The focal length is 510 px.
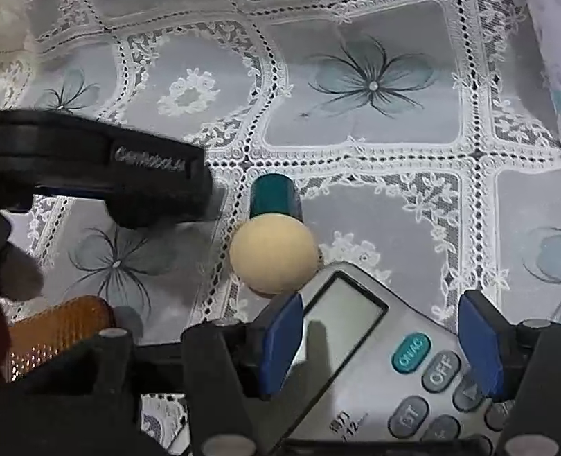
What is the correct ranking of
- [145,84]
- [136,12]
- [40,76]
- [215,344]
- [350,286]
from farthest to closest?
[40,76] > [145,84] > [136,12] > [350,286] > [215,344]

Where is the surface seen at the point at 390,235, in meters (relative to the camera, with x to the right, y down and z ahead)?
(0.050, 0.004, 0.234)

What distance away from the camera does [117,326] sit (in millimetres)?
255

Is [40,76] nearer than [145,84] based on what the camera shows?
No

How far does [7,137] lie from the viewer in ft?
0.44

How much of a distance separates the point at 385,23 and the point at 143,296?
0.19 m

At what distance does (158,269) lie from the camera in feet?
0.87

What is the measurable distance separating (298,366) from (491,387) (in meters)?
0.11

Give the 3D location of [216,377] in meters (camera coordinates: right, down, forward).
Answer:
(-0.011, 0.023, 0.080)

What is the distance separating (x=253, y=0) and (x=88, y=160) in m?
0.16

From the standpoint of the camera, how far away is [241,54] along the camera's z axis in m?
0.32

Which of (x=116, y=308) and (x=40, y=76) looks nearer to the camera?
(x=116, y=308)

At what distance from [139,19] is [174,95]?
59 mm

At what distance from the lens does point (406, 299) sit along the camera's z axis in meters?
0.22

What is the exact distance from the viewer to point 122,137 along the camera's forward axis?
0.519 feet

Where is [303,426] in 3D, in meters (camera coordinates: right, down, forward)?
(0.006, 0.074, 0.185)

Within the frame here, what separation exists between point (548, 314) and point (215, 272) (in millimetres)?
155

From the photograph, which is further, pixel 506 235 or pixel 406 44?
pixel 406 44

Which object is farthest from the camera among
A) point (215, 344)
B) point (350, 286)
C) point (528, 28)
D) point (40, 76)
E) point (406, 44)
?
point (40, 76)

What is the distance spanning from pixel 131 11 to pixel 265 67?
3.98 inches

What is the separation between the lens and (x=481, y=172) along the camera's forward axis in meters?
0.23

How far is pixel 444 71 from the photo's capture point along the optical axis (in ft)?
0.90

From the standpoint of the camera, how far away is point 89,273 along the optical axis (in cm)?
28.0
